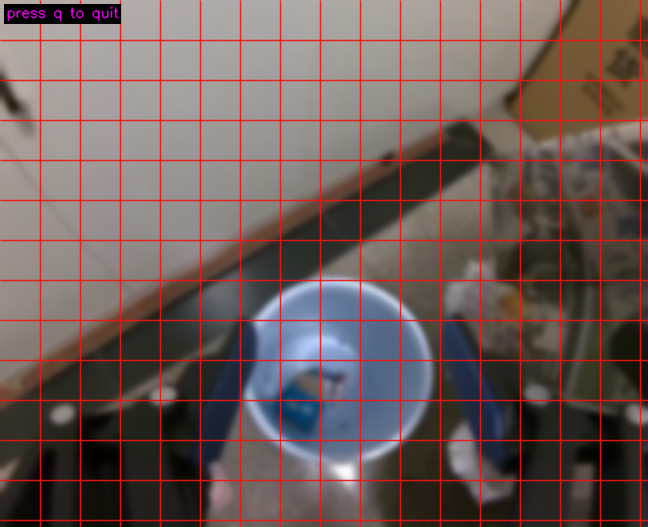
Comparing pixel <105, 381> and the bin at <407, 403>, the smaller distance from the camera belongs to the bin at <407, 403>.
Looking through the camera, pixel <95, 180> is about 35.4 centimetres away.
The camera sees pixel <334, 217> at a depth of 83.5 centimetres.
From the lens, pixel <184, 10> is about 25.0 centimetres away.
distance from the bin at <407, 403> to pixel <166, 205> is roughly 43.8 centimetres
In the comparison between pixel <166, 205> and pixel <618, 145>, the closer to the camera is pixel <618, 145>.
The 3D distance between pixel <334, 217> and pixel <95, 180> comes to 56.2 centimetres.
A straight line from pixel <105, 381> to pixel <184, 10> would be 68.1 centimetres long.
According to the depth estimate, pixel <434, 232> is 85.1 centimetres from the camera.
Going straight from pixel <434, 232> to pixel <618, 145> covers 77.9 centimetres.
